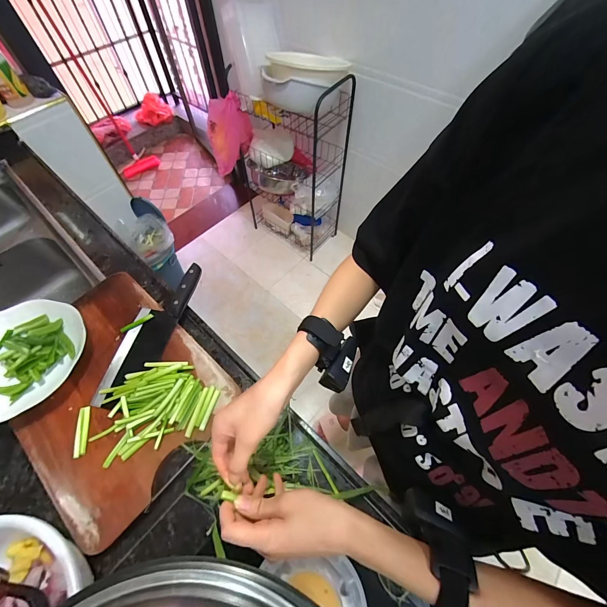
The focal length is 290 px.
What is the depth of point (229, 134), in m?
1.31
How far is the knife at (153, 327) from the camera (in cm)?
54.8
